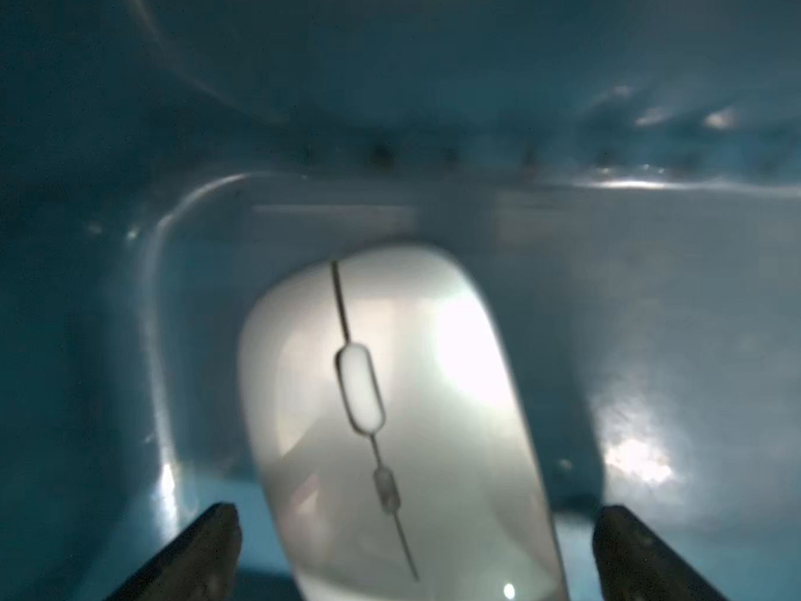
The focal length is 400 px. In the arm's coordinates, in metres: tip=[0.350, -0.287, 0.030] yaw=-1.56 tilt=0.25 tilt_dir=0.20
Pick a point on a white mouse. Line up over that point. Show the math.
White mouse: pixel (355, 372)
Where the gripper would land: (423, 499)
Offset right in the picture ≈ -0.014 m
Offset up in the picture ≈ 0.037 m
Picture right, in the arm's axes = (cos(yaw), sin(yaw)) = (cos(-1.56), sin(-1.56)) = (0.011, -1.000)
Picture up, in the arm's axes = (-sin(yaw), cos(yaw)) = (1.000, 0.011)
Move = offset right · picture right + offset up · picture up = -0.014 · (0.011, -1.000) + 0.037 · (1.000, 0.011) = (0.037, 0.014) m
New position = tip + move = (0.350, -0.287) + (0.037, 0.014) = (0.387, -0.273) m
Distance to move = √(0.037² + 0.014²) = 0.040 m
Lined up already (within 0.02 m)? 0.040 ≥ 0.02, so no
